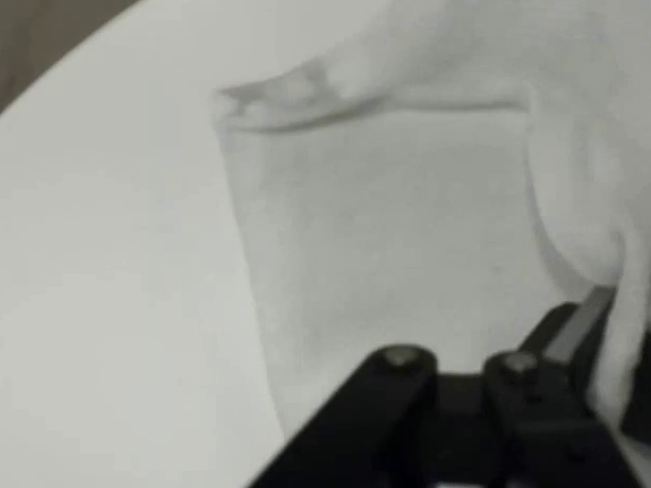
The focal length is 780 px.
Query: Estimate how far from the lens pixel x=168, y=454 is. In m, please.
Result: about 0.261 meters
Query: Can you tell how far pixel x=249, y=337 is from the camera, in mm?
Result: about 237 millimeters
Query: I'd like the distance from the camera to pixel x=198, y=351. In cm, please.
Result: about 25.1 centimeters
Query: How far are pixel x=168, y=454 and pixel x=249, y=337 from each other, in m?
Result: about 0.053 meters
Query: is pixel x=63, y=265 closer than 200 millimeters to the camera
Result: no
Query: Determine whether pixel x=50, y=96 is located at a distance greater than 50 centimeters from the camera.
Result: no
